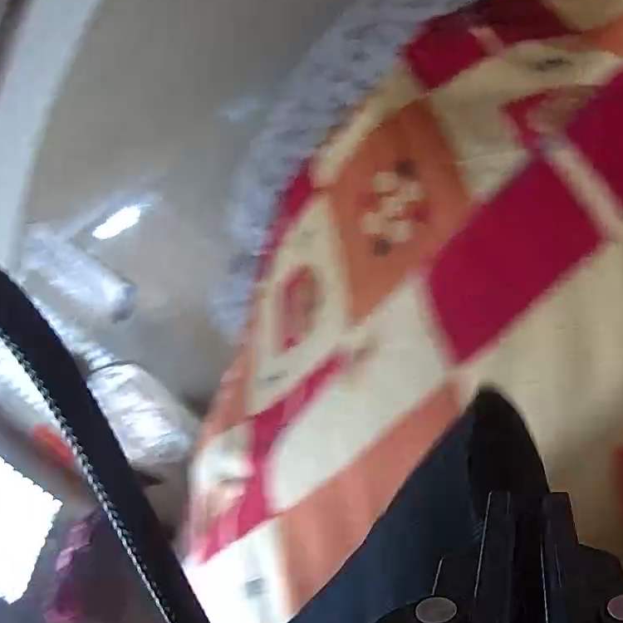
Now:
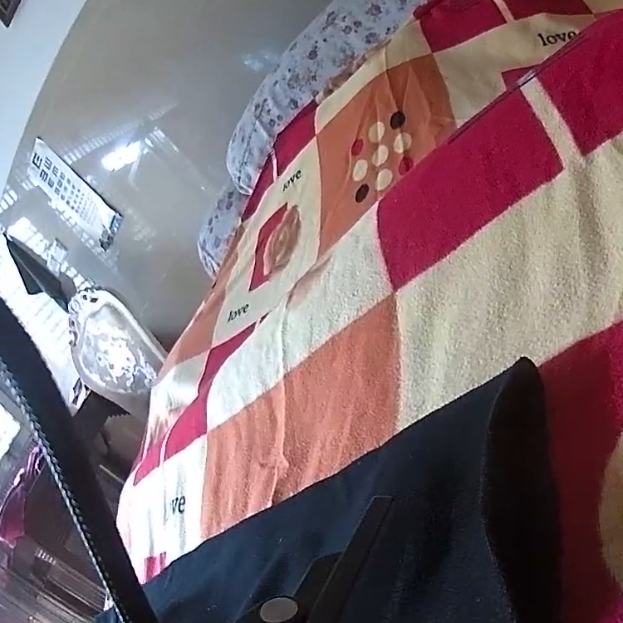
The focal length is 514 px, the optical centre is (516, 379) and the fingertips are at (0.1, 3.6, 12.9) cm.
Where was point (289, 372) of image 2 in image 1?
[356, 456]
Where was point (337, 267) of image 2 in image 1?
[387, 342]
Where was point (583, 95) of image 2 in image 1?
[616, 158]
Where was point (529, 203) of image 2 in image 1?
[584, 278]
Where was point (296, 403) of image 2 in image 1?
[370, 490]
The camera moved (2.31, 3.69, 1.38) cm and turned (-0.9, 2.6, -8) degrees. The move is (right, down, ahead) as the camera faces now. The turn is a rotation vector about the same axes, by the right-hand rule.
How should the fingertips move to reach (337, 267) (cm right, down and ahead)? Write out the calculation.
Match in image 1: (387, 342)
Lens distortion: too large to triangulate
Depth by eye ≈ 33.5 cm
Right of the camera ≈ -12.4 cm
Down from the camera ≈ -7.8 cm
Offset = (right, down, depth) − fingertips = (-12.4, -7.8, 33.5) − (0.1, 3.6, 12.9) = (-12.5, -11.4, 20.6) cm
Is that point where the fingertips would close? no
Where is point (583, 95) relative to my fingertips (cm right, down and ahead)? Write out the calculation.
Match in image 1: (616, 158)
Lens distortion: too large to triangulate
Depth by eye ≈ 24.3 cm
Right of the camera ≈ 3.6 cm
Down from the camera ≈ -15.3 cm
Offset = (right, down, depth) − fingertips = (3.6, -15.3, 24.3) − (0.1, 3.6, 12.9) = (3.5, -18.9, 11.4) cm
Is that point where the fingertips would close? no
